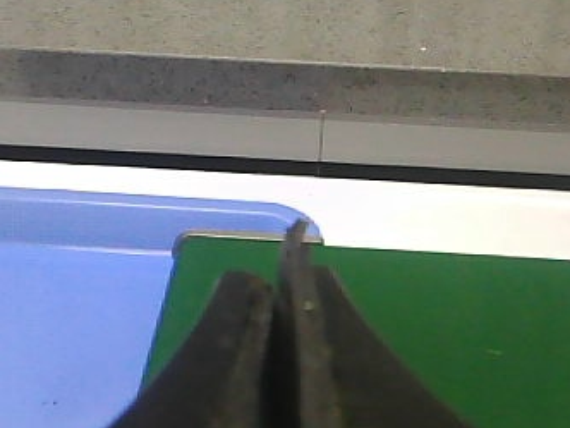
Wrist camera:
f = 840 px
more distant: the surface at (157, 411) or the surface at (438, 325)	the surface at (438, 325)
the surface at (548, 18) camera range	65 cm
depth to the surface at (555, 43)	61 cm
